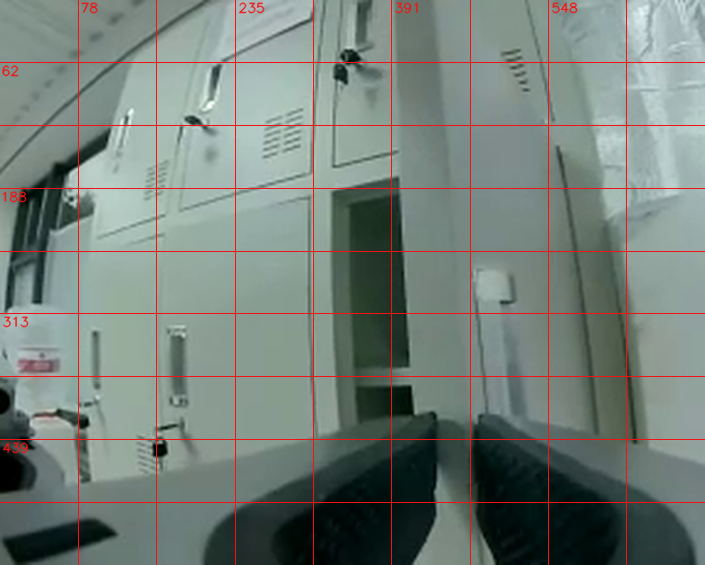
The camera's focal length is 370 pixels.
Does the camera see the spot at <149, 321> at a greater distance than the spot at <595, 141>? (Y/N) Y.
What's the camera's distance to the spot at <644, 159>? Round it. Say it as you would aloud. Twenty-eight centimetres.
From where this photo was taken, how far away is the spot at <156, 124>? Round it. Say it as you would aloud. Sixty-eight centimetres.
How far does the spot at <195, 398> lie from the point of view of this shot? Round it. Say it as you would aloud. Fifty-two centimetres.
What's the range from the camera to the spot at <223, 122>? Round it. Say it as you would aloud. Fifty-seven centimetres.
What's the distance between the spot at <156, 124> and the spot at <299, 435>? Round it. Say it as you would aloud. Sixty-two centimetres.
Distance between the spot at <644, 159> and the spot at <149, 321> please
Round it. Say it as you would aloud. Seventy-two centimetres.
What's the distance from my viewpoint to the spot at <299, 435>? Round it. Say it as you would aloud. Forty-three centimetres.
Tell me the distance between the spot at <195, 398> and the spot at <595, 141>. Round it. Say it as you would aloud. Fifty-nine centimetres.
